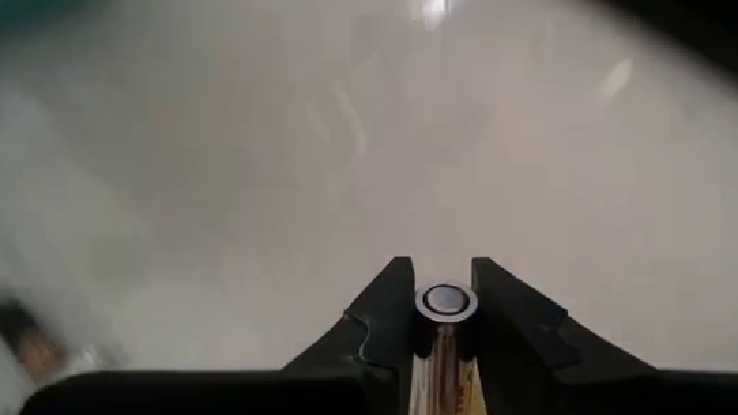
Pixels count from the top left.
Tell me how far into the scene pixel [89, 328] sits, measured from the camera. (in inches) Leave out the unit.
8.8
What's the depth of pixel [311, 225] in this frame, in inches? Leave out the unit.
9.8
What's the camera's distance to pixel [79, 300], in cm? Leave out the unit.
23.1
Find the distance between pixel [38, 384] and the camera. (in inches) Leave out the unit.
8.0
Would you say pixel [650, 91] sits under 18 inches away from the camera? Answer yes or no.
Yes.
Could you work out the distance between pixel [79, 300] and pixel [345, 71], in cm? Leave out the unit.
20.4
